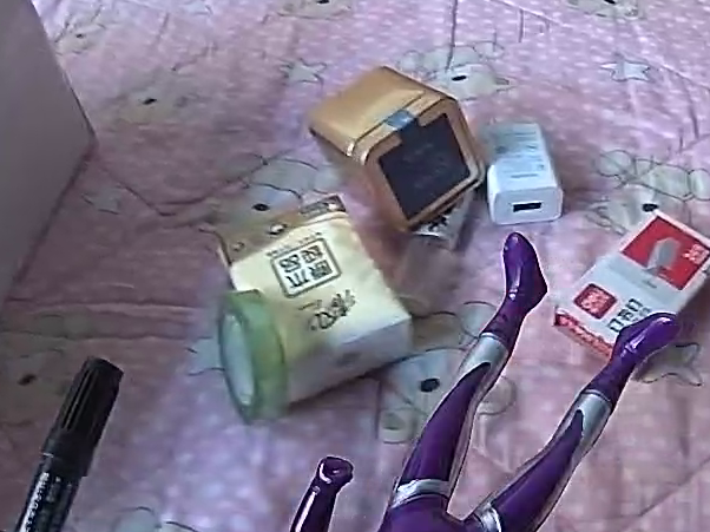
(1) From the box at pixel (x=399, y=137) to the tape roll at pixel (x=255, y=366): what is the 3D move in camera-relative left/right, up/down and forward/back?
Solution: Left by 0.048 m, down by 0.087 m, back by 0.028 m.
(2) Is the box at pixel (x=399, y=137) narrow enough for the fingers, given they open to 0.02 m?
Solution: No.
